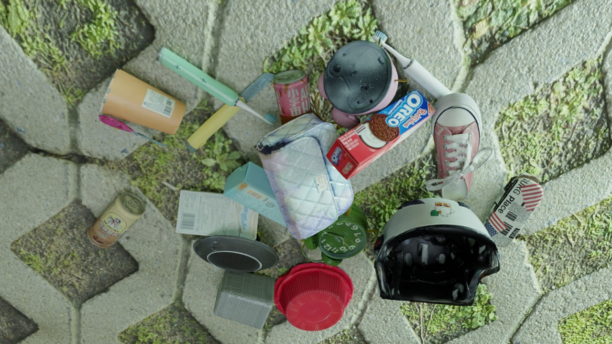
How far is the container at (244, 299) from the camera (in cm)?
97.4
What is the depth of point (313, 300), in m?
0.978
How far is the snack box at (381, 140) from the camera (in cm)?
72.6
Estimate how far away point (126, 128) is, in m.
0.743
